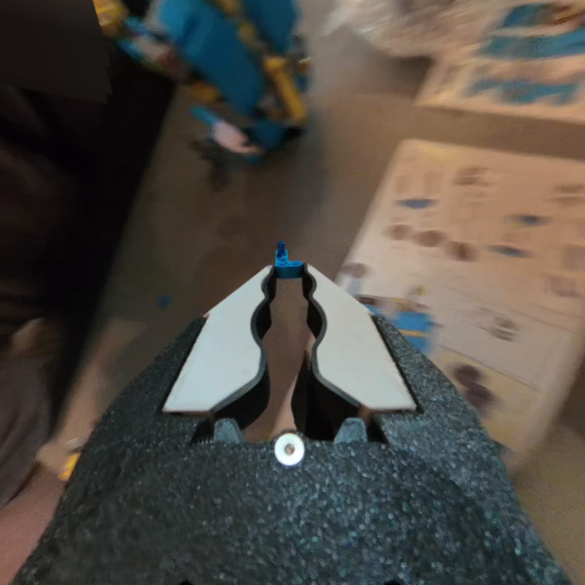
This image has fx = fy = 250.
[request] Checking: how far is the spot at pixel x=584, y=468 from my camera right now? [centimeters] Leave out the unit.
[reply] 12.9
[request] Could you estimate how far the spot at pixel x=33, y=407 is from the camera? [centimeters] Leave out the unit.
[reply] 36.3
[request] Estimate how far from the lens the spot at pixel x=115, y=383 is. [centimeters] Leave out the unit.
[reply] 31.8
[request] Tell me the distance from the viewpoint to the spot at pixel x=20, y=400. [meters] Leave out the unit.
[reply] 0.354
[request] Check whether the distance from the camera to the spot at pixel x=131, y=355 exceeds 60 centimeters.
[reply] No
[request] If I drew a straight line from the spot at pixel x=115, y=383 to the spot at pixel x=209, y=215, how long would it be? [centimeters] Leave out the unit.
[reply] 25.0
